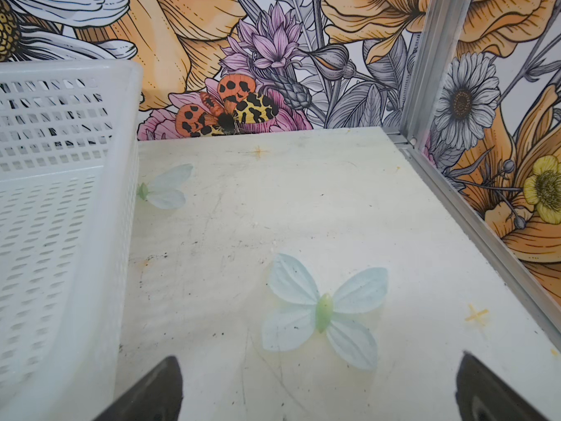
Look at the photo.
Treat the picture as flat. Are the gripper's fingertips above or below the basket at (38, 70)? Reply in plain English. In the picture, the gripper's fingertips are below the basket at (38, 70).
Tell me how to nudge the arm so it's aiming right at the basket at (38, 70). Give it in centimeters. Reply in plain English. Aiming the tool tip at the basket at (38, 70) without moving forward requires 27.3 centimeters left and 8.2 centimeters up.
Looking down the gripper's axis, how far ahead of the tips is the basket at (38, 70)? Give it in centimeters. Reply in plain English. The gripper's remaining advance to be level with the basket at (38, 70) is 24.6 centimeters.
